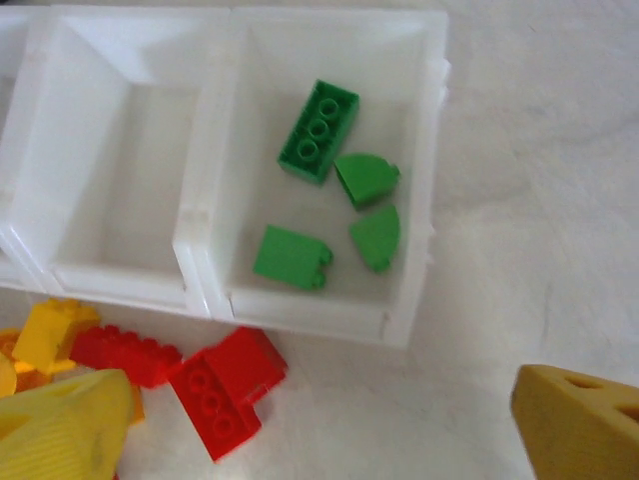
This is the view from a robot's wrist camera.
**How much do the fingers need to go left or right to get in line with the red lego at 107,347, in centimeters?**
That's 13.8 centimeters to the left.

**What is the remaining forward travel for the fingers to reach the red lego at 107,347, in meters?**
0.130 meters forward.

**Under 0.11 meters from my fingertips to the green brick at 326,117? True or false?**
False.

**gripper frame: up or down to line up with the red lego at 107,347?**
In gripper coordinates, the vertical direction toward the red lego at 107,347 is down.

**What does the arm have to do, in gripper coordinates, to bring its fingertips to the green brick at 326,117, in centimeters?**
Move the gripper 0.6 centimeters to the right, 3.1 centimeters up and 20.4 centimeters forward.

